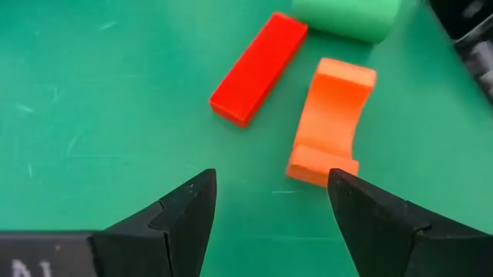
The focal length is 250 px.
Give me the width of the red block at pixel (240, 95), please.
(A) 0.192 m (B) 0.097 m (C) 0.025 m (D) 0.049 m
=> (C) 0.025 m
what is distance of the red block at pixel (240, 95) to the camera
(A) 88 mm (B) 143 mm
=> (B) 143 mm
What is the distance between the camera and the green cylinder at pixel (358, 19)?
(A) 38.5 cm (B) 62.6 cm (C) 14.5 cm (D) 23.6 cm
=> (C) 14.5 cm
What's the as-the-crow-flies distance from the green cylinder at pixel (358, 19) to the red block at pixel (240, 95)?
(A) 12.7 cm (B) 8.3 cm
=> (B) 8.3 cm
